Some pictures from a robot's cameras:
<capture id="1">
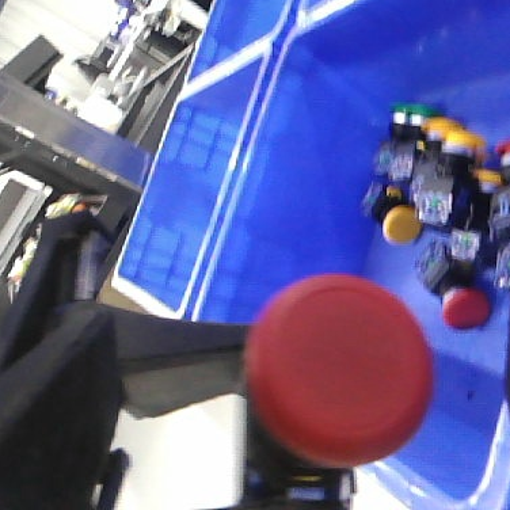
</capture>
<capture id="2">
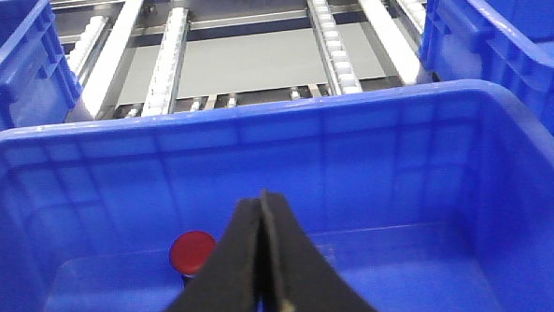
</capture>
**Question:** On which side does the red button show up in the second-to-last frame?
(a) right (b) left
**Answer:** (a)

